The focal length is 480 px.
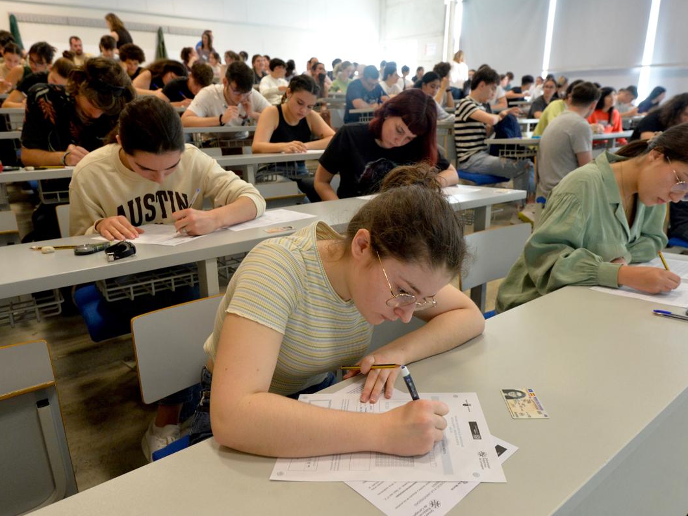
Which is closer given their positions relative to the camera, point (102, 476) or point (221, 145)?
point (102, 476)

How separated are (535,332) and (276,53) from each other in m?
11.4

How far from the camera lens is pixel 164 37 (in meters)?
9.48

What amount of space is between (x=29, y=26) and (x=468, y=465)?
1033 centimetres

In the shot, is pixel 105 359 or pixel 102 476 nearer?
pixel 102 476

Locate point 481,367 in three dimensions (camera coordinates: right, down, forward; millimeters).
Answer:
(253, 201, 884)

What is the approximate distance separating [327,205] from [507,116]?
8.93 ft

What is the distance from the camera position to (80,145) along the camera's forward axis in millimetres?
2202

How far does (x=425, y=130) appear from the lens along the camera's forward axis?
2.21 metres

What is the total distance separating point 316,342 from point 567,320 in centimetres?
59

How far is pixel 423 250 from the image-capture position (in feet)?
2.43

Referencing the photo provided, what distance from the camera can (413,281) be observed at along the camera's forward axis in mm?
758

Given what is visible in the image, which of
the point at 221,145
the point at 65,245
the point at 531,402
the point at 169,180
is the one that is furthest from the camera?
the point at 221,145

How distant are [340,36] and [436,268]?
12633 mm

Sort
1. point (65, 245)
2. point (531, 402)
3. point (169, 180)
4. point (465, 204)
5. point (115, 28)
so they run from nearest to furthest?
point (531, 402) → point (65, 245) → point (169, 180) → point (465, 204) → point (115, 28)

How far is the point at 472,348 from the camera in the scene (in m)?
0.96

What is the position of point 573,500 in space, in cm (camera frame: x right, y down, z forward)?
(27, 29, 58)

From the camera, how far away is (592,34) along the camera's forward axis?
862cm

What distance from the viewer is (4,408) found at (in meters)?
0.90

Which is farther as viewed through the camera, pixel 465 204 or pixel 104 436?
pixel 465 204

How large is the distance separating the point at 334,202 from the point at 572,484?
5.11 feet

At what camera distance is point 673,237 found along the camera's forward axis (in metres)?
2.42

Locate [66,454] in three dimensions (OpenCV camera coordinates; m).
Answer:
(-0.59, 0.42, 1.00)
